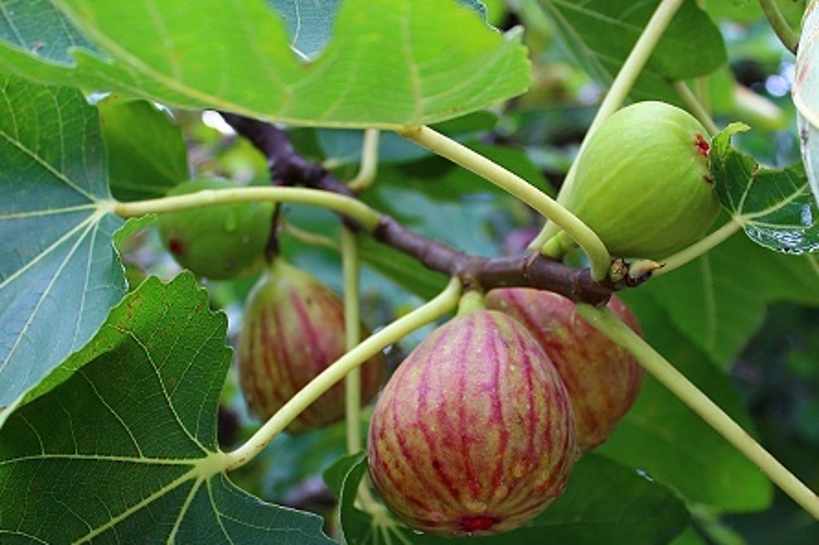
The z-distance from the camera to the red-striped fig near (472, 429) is 34 cm.
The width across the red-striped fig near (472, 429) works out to 5 cm.
